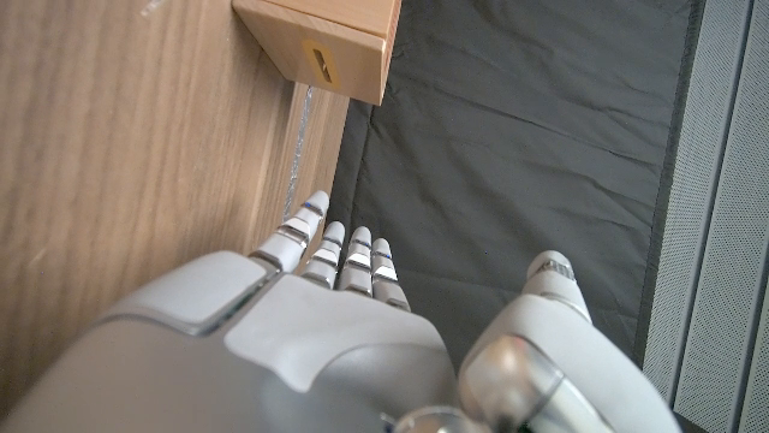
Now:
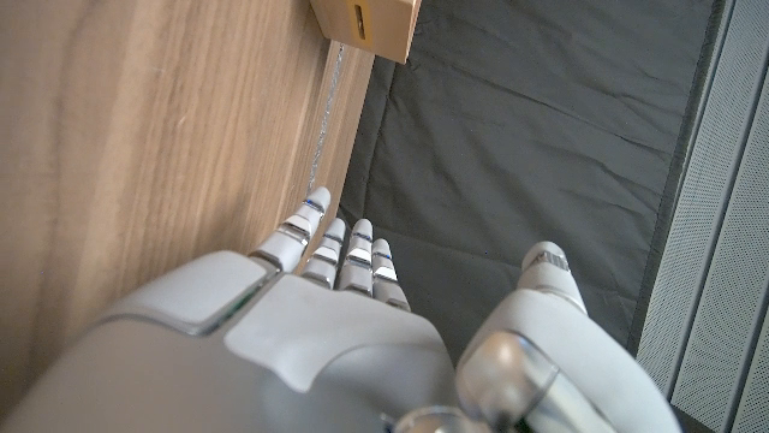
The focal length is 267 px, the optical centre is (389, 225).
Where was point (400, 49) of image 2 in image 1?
[374, 91]
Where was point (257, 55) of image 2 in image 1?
[183, 126]
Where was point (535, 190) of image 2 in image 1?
[527, 211]
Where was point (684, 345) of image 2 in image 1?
[683, 351]
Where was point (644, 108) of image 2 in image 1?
[630, 122]
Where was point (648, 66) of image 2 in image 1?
[631, 79]
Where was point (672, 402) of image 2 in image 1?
[674, 410]
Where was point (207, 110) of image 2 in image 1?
[95, 219]
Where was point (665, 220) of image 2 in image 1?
[659, 233]
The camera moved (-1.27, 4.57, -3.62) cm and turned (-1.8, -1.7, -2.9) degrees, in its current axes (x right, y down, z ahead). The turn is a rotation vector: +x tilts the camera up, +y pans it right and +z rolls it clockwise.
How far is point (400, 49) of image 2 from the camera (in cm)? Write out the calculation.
Match in image 1: (374, 91)
Lens distortion: small, but non-square pixels can throw off triangulation
Depth ≈ 25.2 cm
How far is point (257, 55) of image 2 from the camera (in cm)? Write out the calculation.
Match in image 1: (183, 126)
Lens distortion: small, but non-square pixels can throw off triangulation
Depth ≈ 17.4 cm
